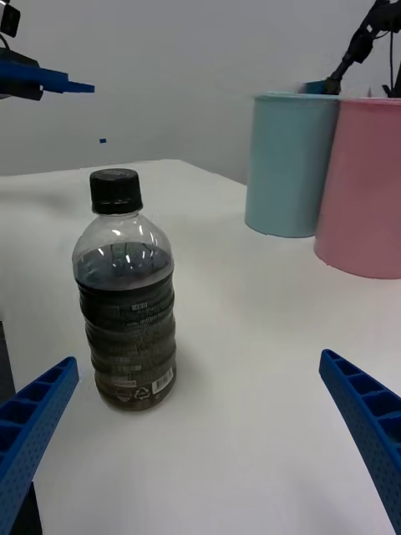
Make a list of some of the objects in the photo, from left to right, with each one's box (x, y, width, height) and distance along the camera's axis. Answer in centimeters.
- plastic bottle: [73, 169, 103, 241]; 20.3 cm
- light blue bucket: [246, 94, 92, 143]; 49.4 cm
- pink bucket: [315, 99, 86, 180]; 44.0 cm

